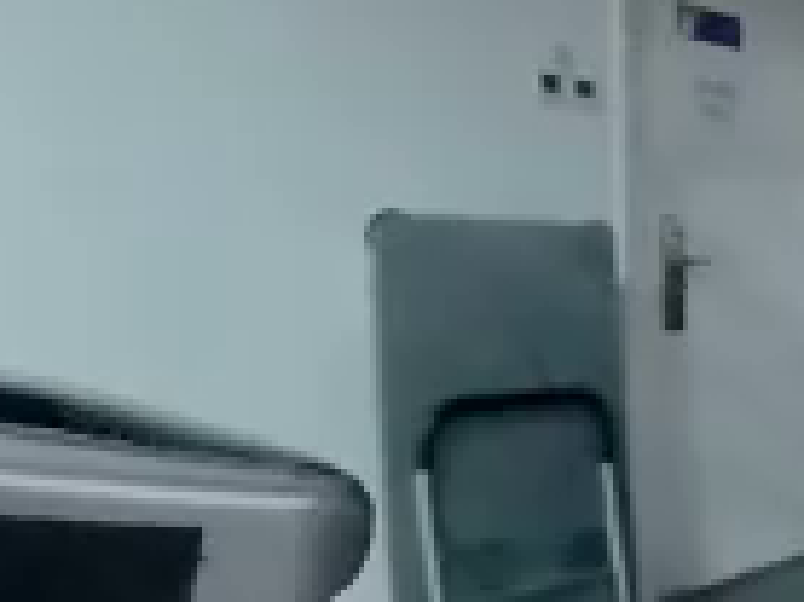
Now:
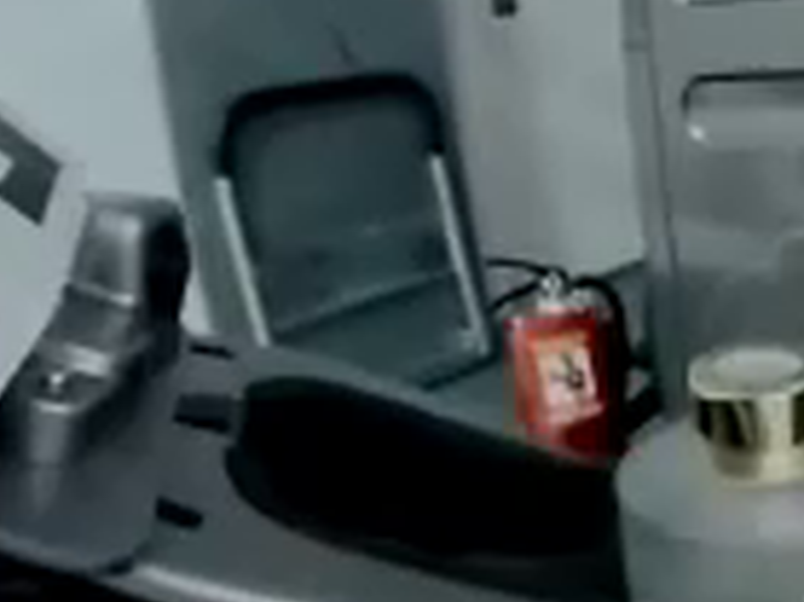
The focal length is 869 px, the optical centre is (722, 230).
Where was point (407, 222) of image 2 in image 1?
[576, 522]
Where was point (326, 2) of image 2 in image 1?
[526, 322]
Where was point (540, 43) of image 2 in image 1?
[700, 358]
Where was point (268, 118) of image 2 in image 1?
[467, 422]
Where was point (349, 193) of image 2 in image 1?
[529, 493]
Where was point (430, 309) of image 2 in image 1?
out of view
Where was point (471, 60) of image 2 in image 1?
[640, 370]
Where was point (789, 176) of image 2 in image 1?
out of view
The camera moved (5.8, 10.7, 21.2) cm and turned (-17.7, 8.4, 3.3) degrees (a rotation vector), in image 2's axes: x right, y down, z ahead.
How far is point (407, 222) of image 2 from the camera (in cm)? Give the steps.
In image 1: (576, 522)
Lens distortion: too large to triangulate
Depth ≈ 181.4 cm
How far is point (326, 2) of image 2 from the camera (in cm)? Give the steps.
In image 1: (526, 322)
Lens distortion: too large to triangulate
Depth ≈ 162.3 cm
